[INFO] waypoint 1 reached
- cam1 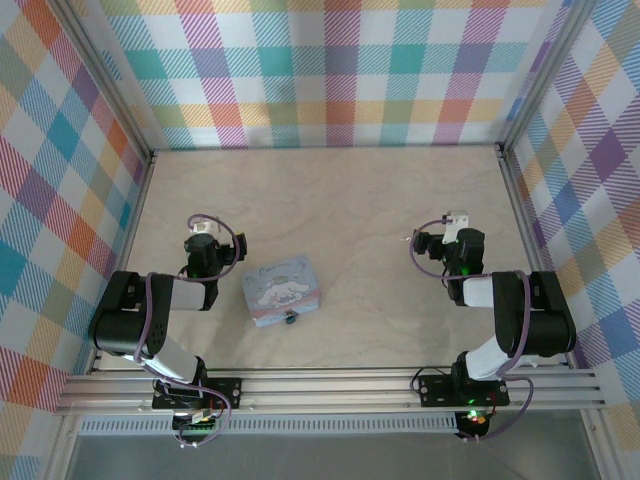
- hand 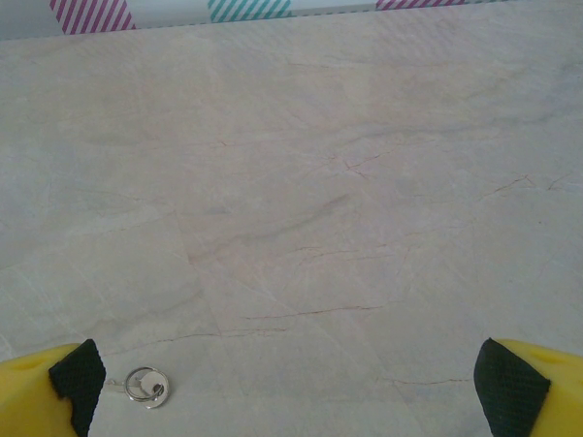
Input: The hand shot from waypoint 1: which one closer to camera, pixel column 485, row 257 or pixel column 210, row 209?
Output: pixel column 485, row 257
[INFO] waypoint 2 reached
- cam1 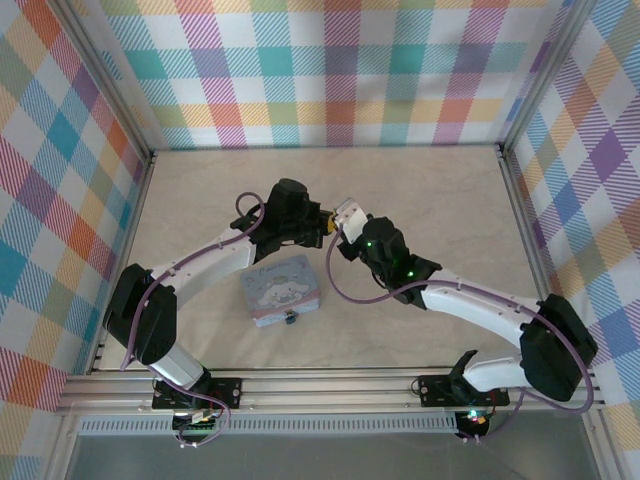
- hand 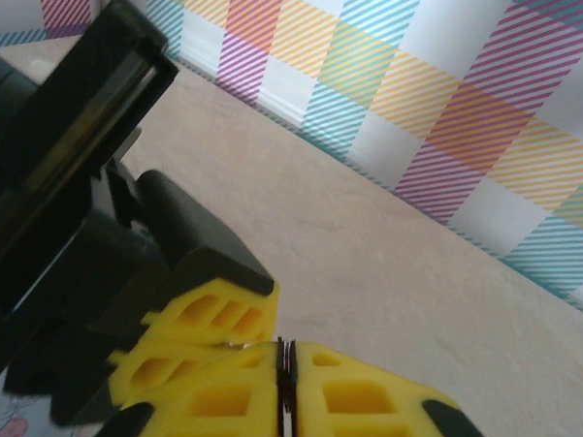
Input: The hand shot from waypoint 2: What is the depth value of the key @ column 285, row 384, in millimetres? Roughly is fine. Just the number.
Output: 77
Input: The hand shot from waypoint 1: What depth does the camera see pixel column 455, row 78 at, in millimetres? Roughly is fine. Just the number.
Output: 287
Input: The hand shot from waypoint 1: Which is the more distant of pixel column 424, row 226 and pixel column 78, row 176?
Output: pixel column 78, row 176
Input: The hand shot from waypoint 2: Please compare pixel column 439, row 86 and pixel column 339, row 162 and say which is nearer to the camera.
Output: pixel column 439, row 86
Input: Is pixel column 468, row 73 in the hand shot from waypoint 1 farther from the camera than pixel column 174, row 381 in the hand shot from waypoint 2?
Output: yes
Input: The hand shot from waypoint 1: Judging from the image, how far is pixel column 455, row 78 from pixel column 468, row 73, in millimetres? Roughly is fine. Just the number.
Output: 12
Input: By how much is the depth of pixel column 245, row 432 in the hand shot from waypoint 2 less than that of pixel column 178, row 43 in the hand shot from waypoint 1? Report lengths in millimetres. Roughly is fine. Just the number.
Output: 308
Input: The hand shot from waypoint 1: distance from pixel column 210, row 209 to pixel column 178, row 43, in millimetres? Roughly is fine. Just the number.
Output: 227
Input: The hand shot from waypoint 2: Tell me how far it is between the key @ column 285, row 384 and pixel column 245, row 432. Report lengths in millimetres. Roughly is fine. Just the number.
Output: 21
